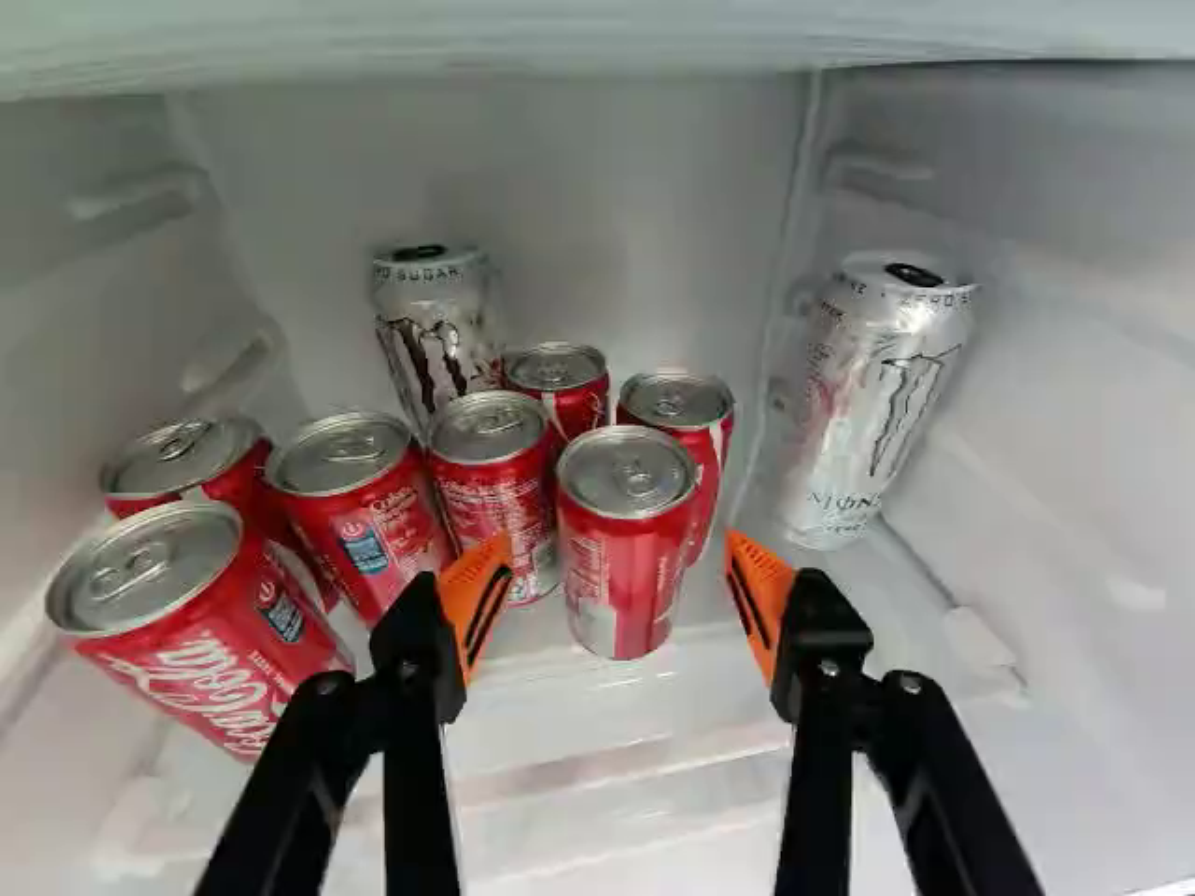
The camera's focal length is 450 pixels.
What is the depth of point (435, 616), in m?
0.122
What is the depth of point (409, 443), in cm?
19.0
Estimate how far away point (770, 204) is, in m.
0.315
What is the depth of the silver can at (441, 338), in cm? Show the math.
Actual span ≈ 5.5 cm
Edge pixels: (381, 346), (488, 332)
Apparent span = sqrt((488 - 381)^2 + (346 - 332)^2) = 108 px
Depth = focal length * actual span / apparent span = 450 * 5.5 / 108 = 22.9 cm
